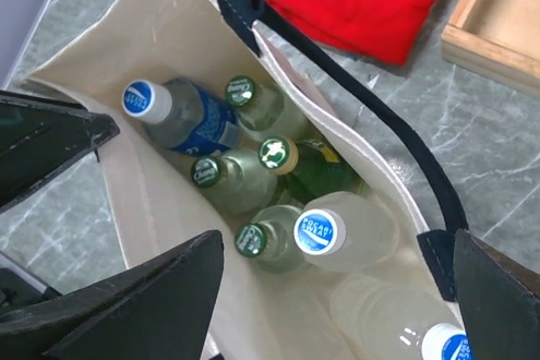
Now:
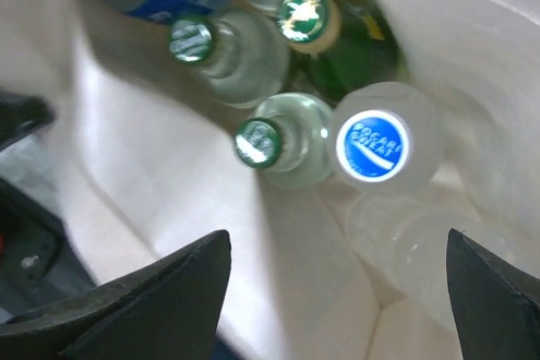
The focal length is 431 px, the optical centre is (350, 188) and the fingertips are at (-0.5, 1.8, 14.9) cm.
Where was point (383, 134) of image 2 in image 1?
[320, 223]
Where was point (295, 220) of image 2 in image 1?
[289, 302]
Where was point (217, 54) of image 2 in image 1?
[223, 179]
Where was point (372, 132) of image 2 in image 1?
[314, 222]
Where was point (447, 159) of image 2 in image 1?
[406, 246]
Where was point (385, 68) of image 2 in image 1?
[343, 181]
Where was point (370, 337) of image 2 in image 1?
out of view
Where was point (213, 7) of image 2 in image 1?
[227, 144]
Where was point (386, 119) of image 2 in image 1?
[322, 214]
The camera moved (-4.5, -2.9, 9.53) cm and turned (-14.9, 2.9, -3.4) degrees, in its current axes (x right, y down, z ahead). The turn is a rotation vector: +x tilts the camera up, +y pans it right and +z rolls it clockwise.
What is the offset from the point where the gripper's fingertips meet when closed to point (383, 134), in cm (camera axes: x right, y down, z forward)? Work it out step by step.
Match in image 1: (320, 223)
Lens distortion: small
Without the rotation = (320, 223) rotated by (14.9, -2.9, 3.4) degrees = (299, 107)
Parallax in x = 299 − 383 = -84 px
Pixels from centre = 299 − 350 = -51 px
Depth = (focal length × move right − pixels from centre × move ahead) ÷ parallax = (431 × (-4.5) − (-51) × 9.53) ÷ (-84) = (-1939.5 − (-486.03)) ÷ (-84) = -1453.47 ÷ (-84) = 17.3 cm
Right of the camera = (x − centre x) × depth ÷ focal length = (383 − 350) × 17.3 ÷ 431 = 1.3 cm
Down from the camera = (y − centre y) × depth ÷ focal length = (134 − 188) × 17.3 ÷ 431 = -2.2 cm
Offset = (right, down, depth) − fingertips = (1.3, -2.2, 17.3) − (-0.5, 1.8, 14.9) = (1.8, -4.0, 2.4) cm
Between the fingers? no
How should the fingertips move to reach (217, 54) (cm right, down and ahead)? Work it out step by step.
Match in image 1: (223, 179)
Lens distortion: small
Without the rotation = (223, 179) rotated by (14.9, -2.9, 3.4) degrees = (197, 54)
Parallax in x = 197 − 217 = -20 px
Pixels from centre = 197 − 350 = -153 px
Depth = (focal length × move right − pixels from centre × move ahead) ÷ parallax = (431 × (-4.5) − (-153) × 9.53) ÷ (-20) = (-1939.5 − (-1458.09)) ÷ (-20) = -481.41 ÷ (-20) = 24.1 cm
Right of the camera ≈ -7.5 cm
Down from the camera ≈ -7.6 cm
Offset = (right, down, depth) − fingertips = (-7.5, -7.6, 24.1) − (-0.5, 1.8, 14.9) = (-7.0, -9.4, 9.2) cm
Between the fingers? no
